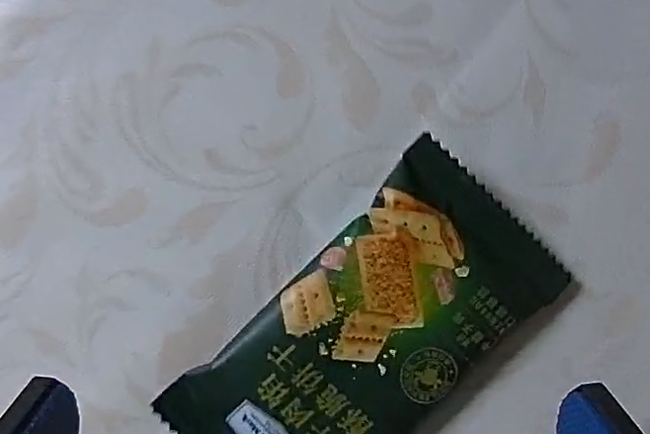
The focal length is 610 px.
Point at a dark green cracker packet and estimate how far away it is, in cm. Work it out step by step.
Location: (388, 319)
Edges: (297, 276), (431, 411)
Size in the image = √((431 − 297)² + (411 − 276)²) = 190 px
Real size ≈ 4.5 cm
Distance from the camera = focal length × real size / size in the image = 610 × 4.5 / 190 = 14.4 cm
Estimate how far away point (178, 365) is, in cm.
15.4
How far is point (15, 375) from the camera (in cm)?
15.2
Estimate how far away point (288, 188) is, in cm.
15.8
